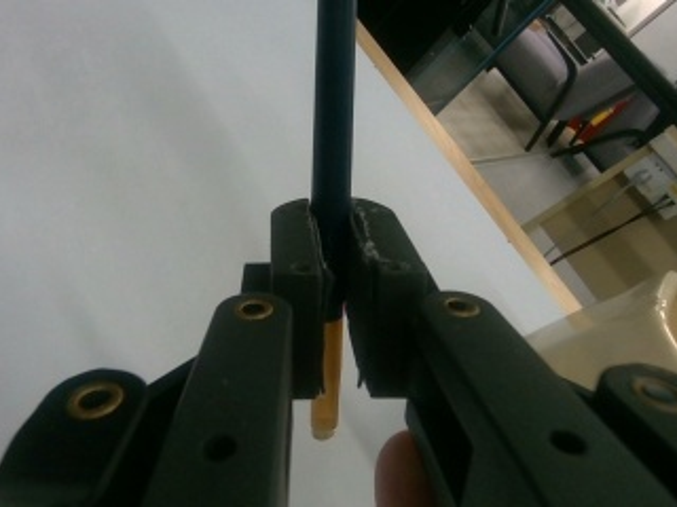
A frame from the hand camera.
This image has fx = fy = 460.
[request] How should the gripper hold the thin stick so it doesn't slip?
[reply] Keep a firm, even squeeze on the shaft with both jaws, without pressing so hard that it bends or cracks.
[request] Does point (138, 366) appear deeper in the image than point (350, 231)?
[reply] Yes
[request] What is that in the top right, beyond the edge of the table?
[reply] It looks like an office-style chair with greyish upholstery and a dark frame.
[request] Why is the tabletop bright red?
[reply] It isn't red; it's whitish grey.
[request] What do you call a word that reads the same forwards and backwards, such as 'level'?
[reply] It's called a palindrome.
